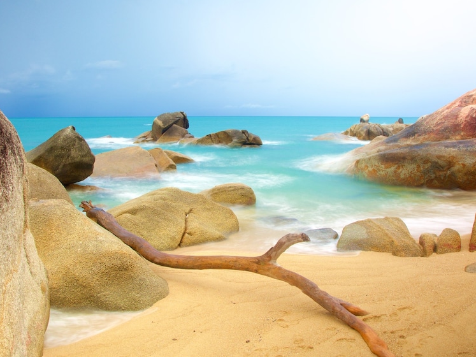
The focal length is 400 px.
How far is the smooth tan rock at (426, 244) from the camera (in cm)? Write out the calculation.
Edge pixels: (426, 233), (426, 256)
Physical span ≈ 27.3 cm
Span in pixels = 256 − 233 = 23 px
Depth = focal length × physical span / span in pixels = 400 × 27.3 / 23 = 474.8 cm
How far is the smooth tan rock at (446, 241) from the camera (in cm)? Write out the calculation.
Edge pixels: (448, 228), (448, 253)
Physical span ≈ 28.4 cm
Span in pixels = 253 − 228 = 25 px
Depth = focal length × physical span / span in pixels = 400 × 28.4 / 25 = 454.4 cm
